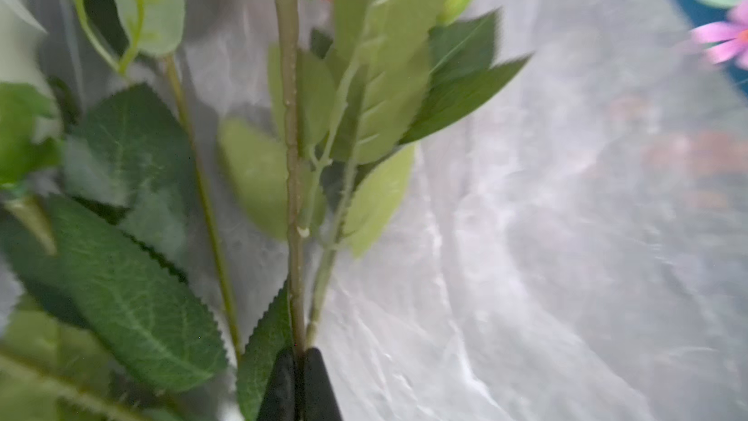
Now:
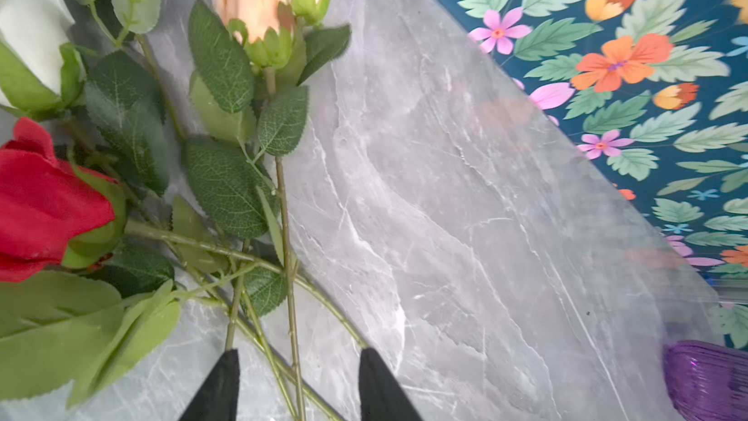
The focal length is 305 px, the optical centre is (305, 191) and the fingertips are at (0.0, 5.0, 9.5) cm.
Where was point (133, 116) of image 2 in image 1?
[142, 212]
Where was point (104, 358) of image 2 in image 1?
out of view
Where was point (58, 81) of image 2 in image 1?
out of view
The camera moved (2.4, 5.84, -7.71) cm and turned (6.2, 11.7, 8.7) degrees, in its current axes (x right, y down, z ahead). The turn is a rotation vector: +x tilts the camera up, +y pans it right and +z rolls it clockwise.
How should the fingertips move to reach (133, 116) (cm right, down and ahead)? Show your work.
In image 1: (142, 212)
Lens distortion: small
Without the rotation = (142, 212) rotated by (-6.2, -11.7, -8.7) degrees = (55, 285)
Shift in y = 285 - 116 = 169 px
Pixels from centre = 285 - 191 = 94 px
Depth = (focal length * move down - pixels from centre * move ahead) / shift = (305 * 5.84 - 94 * (-7.71)) / 169 = (1781.2 - (-724.74)) / 169 = 2505.94 / 169 = 14.8 cm
Right of the camera ~ -8.3 cm
Down from the camera ~ -3.4 cm
Offset = (right, down, depth) - fingertips = (-8.3, -3.4, 14.8) - (0.0, 5.0, 9.5) = (-8.3, -8.4, 5.3) cm
Would closing now pinch that exact spot? no
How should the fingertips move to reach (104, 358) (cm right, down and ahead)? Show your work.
In image 1: out of view, so can't triangulate
Estimated depth ~ 13.6 cm
Right of the camera ~ -8.9 cm
Down from the camera ~ 7.0 cm
Offset = (right, down, depth) - fingertips = (-8.9, 7.0, 13.6) - (0.0, 5.0, 9.5) = (-8.9, 2.0, 4.1) cm
Would closing now pinch that exact spot? no
